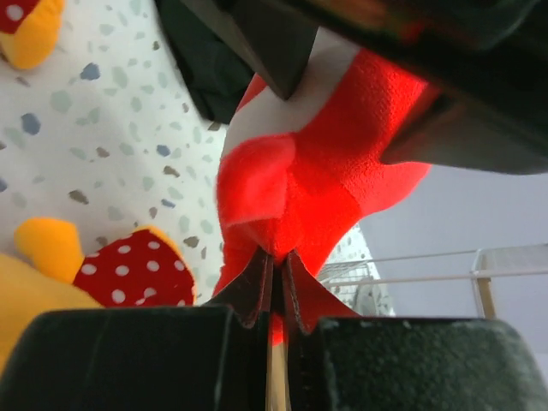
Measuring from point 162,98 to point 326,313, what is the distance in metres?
0.328

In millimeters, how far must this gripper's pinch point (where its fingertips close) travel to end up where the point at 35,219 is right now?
163

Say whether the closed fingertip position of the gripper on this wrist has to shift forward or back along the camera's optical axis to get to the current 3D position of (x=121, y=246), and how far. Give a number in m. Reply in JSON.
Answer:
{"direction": "forward", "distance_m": 0.085}

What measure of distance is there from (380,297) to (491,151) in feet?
2.331

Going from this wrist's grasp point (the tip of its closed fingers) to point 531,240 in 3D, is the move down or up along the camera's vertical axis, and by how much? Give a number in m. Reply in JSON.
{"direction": "down", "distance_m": 0.041}

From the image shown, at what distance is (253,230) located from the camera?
0.127m

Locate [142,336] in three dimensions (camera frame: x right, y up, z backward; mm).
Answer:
(-13, -12, -33)

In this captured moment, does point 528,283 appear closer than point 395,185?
No

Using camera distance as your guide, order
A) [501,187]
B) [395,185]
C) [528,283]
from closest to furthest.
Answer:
1. [395,185]
2. [501,187]
3. [528,283]

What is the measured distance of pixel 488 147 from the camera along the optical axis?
0.210ft

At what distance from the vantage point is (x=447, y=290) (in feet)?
2.644

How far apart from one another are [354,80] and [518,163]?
0.070m

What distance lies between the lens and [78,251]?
0.690 ft

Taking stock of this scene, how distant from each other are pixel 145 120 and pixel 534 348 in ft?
3.187

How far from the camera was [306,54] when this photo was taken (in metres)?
0.119

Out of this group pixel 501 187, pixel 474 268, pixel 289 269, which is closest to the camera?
pixel 289 269

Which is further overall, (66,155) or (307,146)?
(66,155)

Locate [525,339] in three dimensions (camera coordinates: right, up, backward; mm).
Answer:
(581, -306, -790)

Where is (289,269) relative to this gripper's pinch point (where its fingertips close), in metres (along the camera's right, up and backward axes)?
(0.004, -0.001, 0.039)

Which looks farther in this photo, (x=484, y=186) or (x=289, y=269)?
(x=484, y=186)

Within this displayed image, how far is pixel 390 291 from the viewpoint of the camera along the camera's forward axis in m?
0.860

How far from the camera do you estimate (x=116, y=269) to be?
0.216 metres

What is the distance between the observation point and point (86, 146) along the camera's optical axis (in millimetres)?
269

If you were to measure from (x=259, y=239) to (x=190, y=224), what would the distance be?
236mm

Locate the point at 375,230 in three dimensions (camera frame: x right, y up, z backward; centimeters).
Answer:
(21.8, -4.6, -77.5)

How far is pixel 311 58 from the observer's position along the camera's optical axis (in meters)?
0.127

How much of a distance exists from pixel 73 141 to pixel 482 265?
1.271ft
